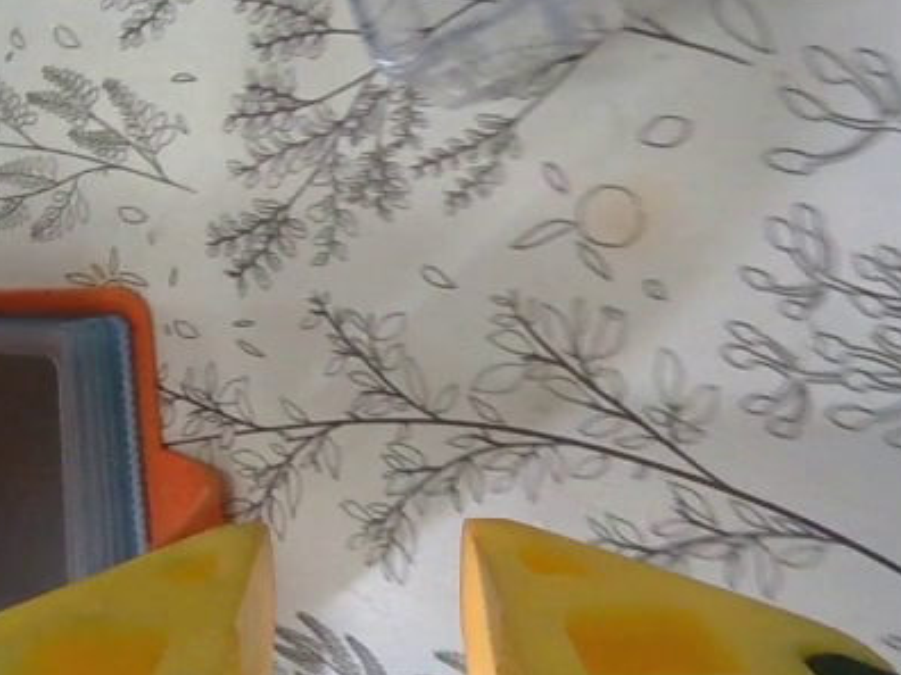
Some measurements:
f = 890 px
Prompt: Hey, is the cloth at (x=647, y=364) within 0.9 in of your fingertips right now?
Response: No.

